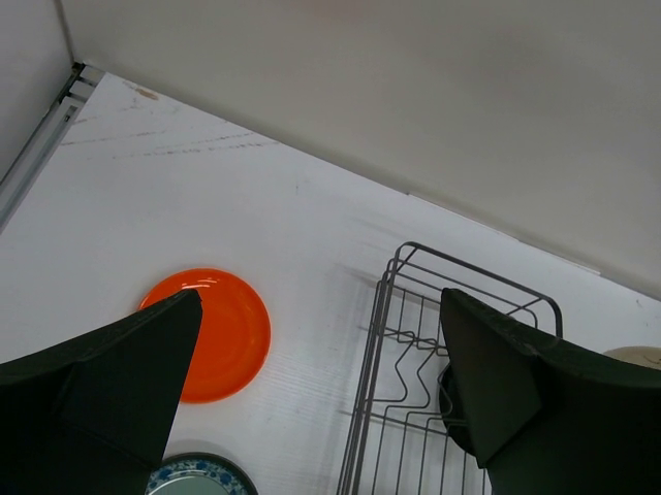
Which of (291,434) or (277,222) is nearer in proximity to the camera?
(291,434)

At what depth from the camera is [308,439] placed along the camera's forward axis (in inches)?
18.44

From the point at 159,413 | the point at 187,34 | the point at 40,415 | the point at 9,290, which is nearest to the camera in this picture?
the point at 40,415

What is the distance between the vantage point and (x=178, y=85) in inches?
21.82

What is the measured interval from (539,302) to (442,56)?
44.3cm

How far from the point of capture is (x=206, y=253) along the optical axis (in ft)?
1.651

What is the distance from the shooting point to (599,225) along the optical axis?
64.7cm

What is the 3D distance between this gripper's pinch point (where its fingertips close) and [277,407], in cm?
36.4

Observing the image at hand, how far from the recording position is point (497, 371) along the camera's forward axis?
95 millimetres

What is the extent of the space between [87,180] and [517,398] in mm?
532

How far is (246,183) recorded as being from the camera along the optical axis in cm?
55.7

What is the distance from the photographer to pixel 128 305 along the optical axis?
449 mm

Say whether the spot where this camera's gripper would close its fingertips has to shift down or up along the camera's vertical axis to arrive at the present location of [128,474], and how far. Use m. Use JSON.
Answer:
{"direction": "down", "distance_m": 0.037}

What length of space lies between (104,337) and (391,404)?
47.6 centimetres

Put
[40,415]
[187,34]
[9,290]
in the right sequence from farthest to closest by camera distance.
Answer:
[187,34]
[9,290]
[40,415]

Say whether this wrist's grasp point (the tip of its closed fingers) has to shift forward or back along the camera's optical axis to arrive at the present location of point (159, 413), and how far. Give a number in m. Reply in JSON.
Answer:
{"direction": "back", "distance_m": 0.037}

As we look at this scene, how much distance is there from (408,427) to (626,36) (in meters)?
0.489

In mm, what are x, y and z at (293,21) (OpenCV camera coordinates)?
(-44, -256, 442)

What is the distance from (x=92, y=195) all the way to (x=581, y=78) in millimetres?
571

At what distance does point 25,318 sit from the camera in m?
0.411

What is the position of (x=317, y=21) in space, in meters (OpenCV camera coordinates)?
(-0.017, -0.253, 0.436)

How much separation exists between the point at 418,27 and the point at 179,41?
11.42 inches

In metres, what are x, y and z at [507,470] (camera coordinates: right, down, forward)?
(0.040, 0.050, 0.091)

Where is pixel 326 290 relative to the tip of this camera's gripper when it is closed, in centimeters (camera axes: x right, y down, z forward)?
(-0.3, 3.4, 39.5)

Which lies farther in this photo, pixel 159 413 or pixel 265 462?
pixel 265 462

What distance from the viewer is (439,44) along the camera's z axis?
17.05 inches

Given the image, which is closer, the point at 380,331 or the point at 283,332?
the point at 380,331
